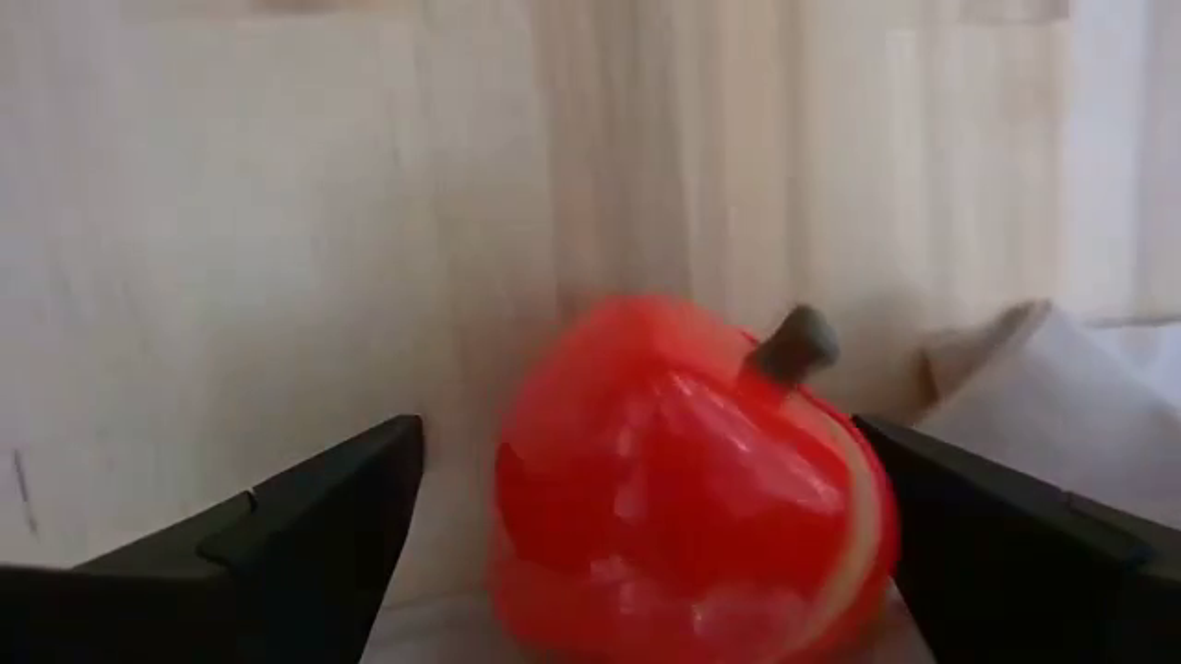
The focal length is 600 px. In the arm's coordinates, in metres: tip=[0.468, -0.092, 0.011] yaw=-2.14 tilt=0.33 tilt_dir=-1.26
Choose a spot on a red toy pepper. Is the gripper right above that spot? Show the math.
Red toy pepper: pixel (692, 484)
Spot straight below the gripper: (644, 438)
Error right in the image ≈ -0.006 m, ignoring height (the point only appears right of the landing spot because of the viewpoint)
Error up in the image ≈ 0.006 m, ignoring height (the point only appears below the landing spot because of the viewpoint)
Image right, in the arm's axes = (cos(yaw), sin(yaw)) = (cos(-2.14), sin(-2.14)) = (-0.539, -0.842)
Image up, in the arm's axes = (-sin(yaw), cos(yaw)) = (0.842, -0.539)
Move = error right · image right + error up · image up = -0.006 · (-0.539, -0.842) + 0.006 · (0.842, -0.539) = (0.008, 0.002) m
Target = tip + move = (0.468, -0.092) + (0.008, 0.002) = (0.476, -0.090) m
Distance to move = √(0.008² + 0.002²) = 0.008 m
Lined up (within 0.02 m)? 0.008 < 0.02, so yes
